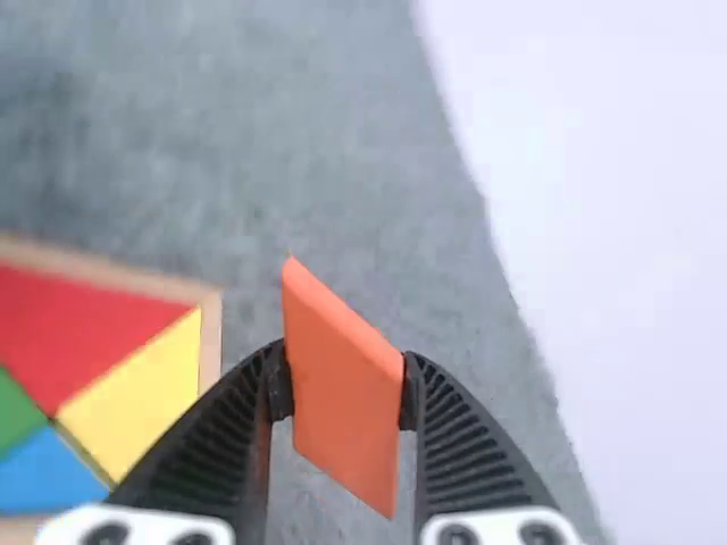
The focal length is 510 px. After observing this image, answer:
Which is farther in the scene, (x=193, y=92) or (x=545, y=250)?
(x=545, y=250)

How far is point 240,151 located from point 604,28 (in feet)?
1.072

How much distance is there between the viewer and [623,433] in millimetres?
405

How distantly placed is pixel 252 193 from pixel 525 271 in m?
0.276

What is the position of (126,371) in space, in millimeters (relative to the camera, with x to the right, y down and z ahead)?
(-92, 37, 190)

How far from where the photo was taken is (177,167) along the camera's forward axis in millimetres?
242

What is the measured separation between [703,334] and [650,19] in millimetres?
245

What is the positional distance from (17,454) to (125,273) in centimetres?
7.5

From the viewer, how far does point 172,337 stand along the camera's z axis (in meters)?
0.207

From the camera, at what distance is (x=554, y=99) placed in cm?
44.4

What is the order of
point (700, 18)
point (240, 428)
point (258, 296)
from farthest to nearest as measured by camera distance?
point (700, 18)
point (258, 296)
point (240, 428)

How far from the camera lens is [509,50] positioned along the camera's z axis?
1.540 ft

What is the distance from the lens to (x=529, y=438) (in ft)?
1.221

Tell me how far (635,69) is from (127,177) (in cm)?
38.2

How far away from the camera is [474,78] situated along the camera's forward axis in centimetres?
49.0

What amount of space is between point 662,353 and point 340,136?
0.290 m

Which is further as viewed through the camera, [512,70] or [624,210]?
[512,70]

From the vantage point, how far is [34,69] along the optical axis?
0.681 feet

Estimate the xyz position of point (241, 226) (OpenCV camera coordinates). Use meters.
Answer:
(-0.067, -0.023, 0.257)

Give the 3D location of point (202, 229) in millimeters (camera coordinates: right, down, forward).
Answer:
(-81, -20, 241)

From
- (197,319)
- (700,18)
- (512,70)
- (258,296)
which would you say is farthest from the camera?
(512,70)

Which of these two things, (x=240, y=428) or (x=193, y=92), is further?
(x=193, y=92)

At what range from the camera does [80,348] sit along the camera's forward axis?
0.603ft
